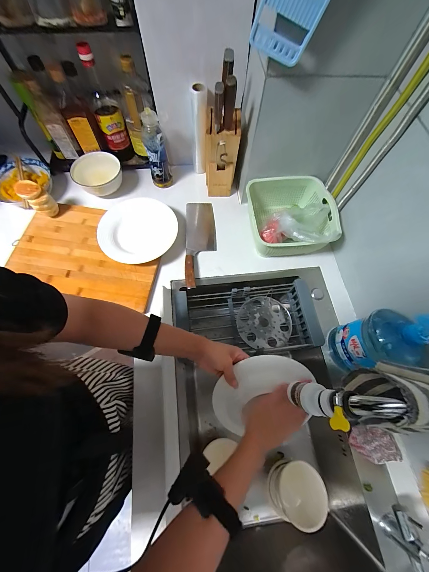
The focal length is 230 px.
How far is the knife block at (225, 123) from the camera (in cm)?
61.9
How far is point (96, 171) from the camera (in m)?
0.670
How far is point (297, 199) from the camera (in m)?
0.601
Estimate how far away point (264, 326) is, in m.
0.677
